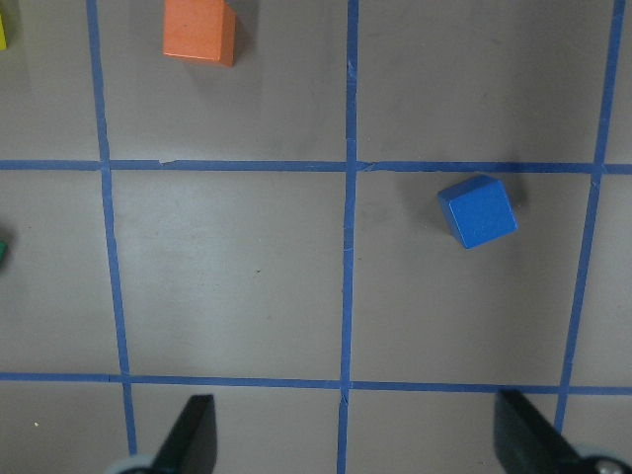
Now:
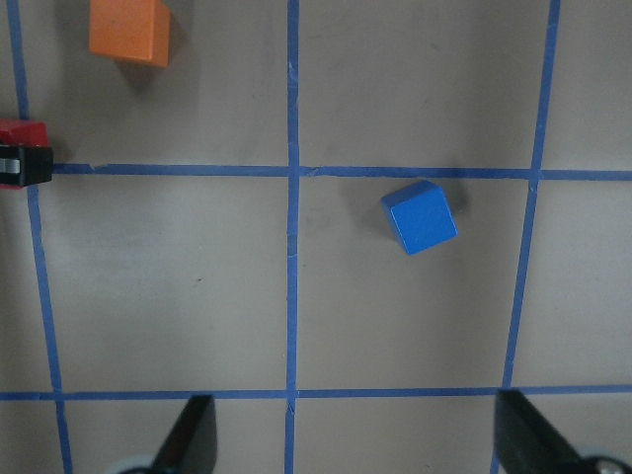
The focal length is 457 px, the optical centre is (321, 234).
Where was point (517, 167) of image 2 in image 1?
[579, 161]
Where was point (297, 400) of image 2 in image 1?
[351, 391]
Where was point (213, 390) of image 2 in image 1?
[270, 378]
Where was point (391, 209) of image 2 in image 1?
[449, 203]
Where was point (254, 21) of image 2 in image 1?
[315, 20]
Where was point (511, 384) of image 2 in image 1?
[569, 383]
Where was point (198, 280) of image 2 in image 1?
[258, 272]
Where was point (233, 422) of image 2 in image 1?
[288, 410]
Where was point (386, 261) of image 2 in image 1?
[442, 255]
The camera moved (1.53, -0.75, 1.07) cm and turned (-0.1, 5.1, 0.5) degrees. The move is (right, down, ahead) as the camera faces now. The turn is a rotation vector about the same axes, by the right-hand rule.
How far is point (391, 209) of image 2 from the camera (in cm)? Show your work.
Same point in image 1: (449, 203)
Lens distortion: small
Corrected for the turn = (449, 203) rotated by (0.1, -5.1, -0.5) degrees = (406, 202)
Shift in x = 406 - 391 = 15 px
Pixels from centre = 406 - 321 = 85 px
Depth = (focal length × move right - pixels from centre × move ahead) / shift = (457 × 1.53 - 85 × 1.07) / 15 = (699.21 - 90.95) / 15 = 608.26 / 15 = 40.6 cm
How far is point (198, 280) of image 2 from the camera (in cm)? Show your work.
Same point in image 1: (258, 272)
Lens distortion: small
Corrected for the turn = (258, 272) rotated by (0.1, -5.1, -0.5) degrees = (216, 273)
Shift in x = 216 - 198 = 18 px
Pixels from centre = 216 - 321 = -105 px
Depth = (focal length × move right - pixels from centre × move ahead) / shift = (457 × 1.53 - (-105) × 1.07) / 18 = (699.21 - (-112.35)) / 18 = 811.56 / 18 = 45.1 cm
